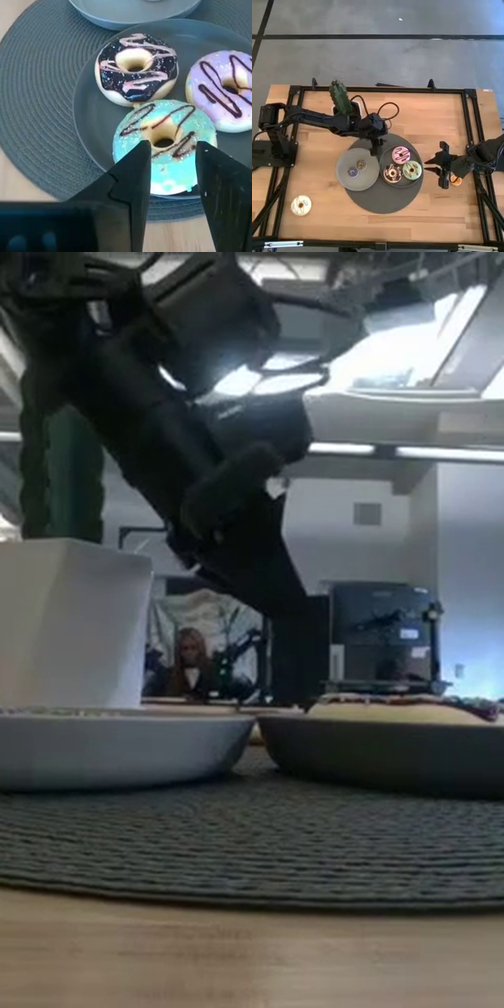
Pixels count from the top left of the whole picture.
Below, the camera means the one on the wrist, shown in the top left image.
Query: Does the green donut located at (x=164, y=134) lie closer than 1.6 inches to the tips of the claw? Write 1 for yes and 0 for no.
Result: 0
